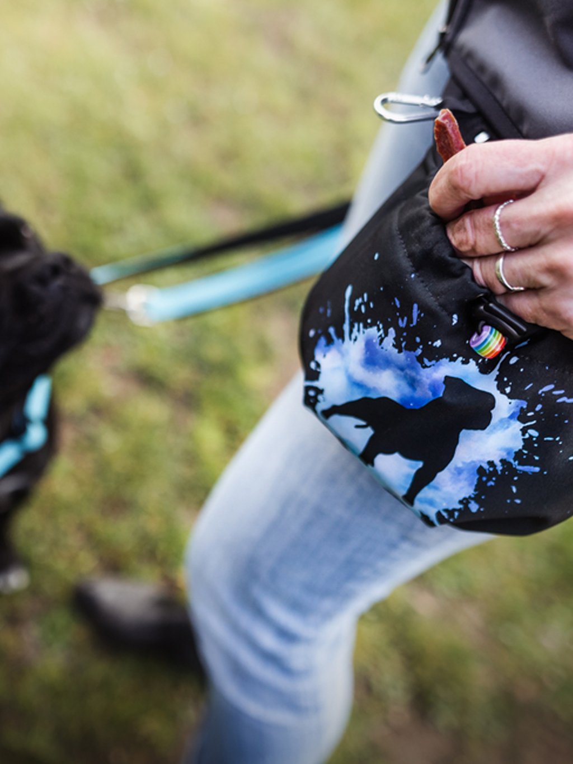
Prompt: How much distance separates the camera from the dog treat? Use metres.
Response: 0.494

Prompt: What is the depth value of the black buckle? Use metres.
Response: 0.489

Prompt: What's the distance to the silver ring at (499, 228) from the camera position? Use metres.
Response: 0.475

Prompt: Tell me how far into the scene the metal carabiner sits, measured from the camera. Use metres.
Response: 0.538

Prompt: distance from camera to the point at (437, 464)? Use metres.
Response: 0.536

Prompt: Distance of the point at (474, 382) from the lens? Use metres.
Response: 0.507

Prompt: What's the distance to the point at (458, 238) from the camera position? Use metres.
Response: 0.498

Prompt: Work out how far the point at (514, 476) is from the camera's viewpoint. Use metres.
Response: 0.521

